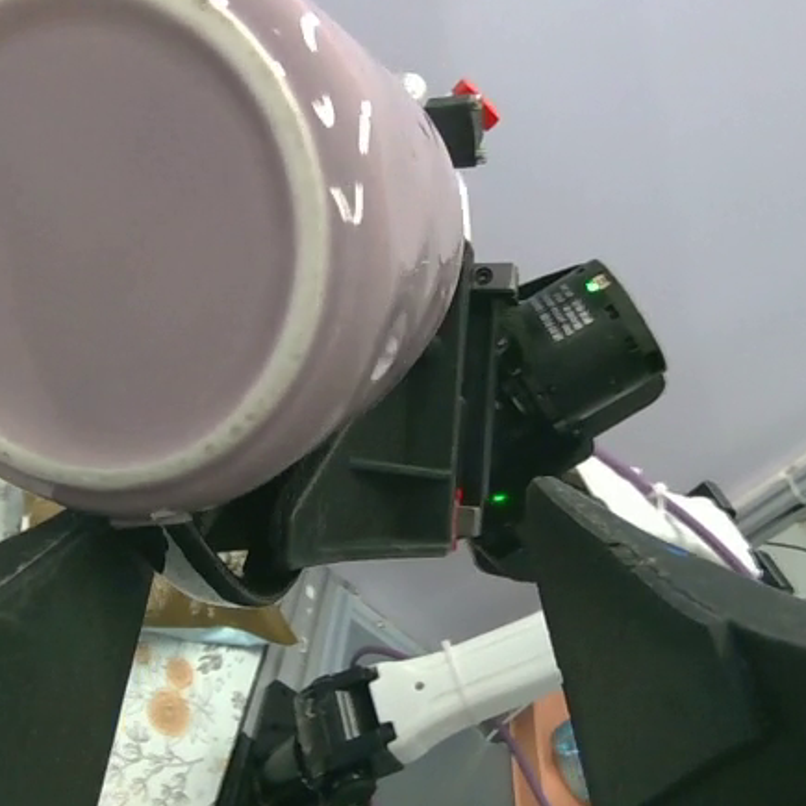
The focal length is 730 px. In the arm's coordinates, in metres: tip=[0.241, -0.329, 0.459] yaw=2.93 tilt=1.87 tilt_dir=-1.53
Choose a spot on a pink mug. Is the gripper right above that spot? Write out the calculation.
Pink mug: at (160, 226)
Spot straight below the gripper: (294, 538)
Error right in the image ≈ -0.057 m
Error up in the image ≈ -0.026 m (measured parallel to the ground, though from here the point appears above the landing spot)
Image right, in the arm's axes = (cos(yaw), sin(yaw)) = (cos(2.93), sin(2.93)) = (-0.978, 0.210)
Image up, in the arm's axes = (-sin(yaw), cos(yaw)) = (-0.210, -0.978)
Move = error right × image right + error up × image up = -0.057 × (-0.978, 0.210) + (-0.026) × (-0.210, -0.978) = (0.061, 0.013) m
Goal = tip + move = (0.241, -0.329) + (0.061, 0.013) = (0.302, -0.316) m
Length of the move = √(0.061² + 0.013²) = 0.062 m
Lined up (within 0.02 m)? 0.062 ≥ 0.02, so no
